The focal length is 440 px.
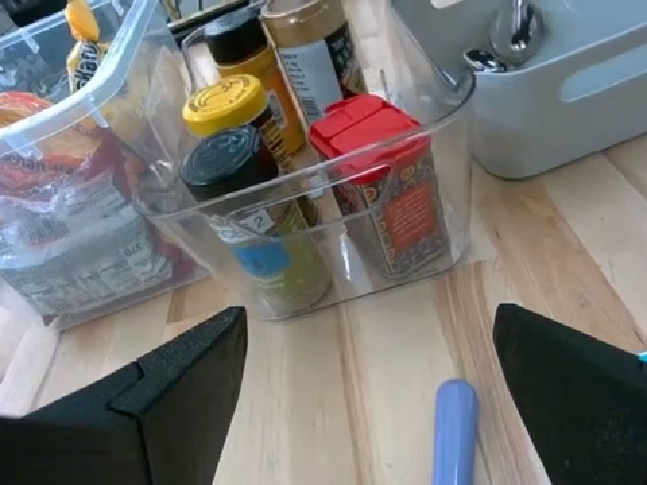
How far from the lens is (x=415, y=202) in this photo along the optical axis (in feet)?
0.712

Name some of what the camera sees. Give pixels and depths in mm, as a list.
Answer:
- organizer [347, 253]: 237 mm
- purple handle [456, 431]: 184 mm

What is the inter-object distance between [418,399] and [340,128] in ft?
0.460

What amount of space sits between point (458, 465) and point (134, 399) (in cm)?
15.6

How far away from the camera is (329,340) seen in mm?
245

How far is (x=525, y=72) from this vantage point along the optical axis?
21.2 cm

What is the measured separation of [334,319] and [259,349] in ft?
0.157

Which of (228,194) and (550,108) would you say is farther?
(550,108)

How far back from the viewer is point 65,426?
4.8 centimetres

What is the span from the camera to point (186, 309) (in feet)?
0.973

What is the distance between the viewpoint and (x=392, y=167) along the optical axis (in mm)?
198

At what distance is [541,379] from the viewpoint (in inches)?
3.33

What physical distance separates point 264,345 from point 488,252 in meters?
0.140

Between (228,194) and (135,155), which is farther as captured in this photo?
(135,155)

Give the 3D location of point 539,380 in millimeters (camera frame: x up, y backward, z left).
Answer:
(-27, -85, -43)

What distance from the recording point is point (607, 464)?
67 millimetres

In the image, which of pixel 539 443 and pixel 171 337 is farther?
pixel 171 337

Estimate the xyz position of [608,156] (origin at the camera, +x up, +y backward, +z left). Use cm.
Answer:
(5.3, -26.3, -17.5)
